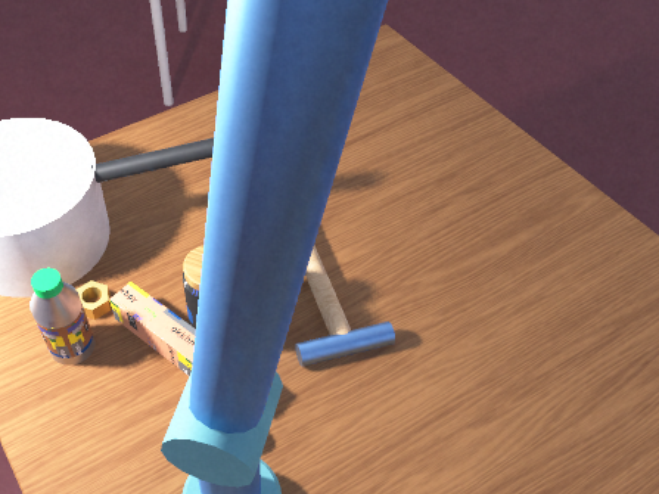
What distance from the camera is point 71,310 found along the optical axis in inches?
28.23

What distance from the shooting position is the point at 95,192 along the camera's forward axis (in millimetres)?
823

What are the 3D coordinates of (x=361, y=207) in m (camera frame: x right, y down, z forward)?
(0.042, -0.052, 0.967)

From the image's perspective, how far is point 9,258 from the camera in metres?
0.773

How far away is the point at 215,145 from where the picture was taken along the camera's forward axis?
303 mm

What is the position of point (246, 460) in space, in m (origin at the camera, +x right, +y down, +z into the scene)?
(-0.059, 0.152, 0.493)

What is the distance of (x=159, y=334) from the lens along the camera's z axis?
76.4 centimetres

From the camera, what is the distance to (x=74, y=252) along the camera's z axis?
2.692 ft

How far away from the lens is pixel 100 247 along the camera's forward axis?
0.872 metres

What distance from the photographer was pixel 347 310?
33.63 inches
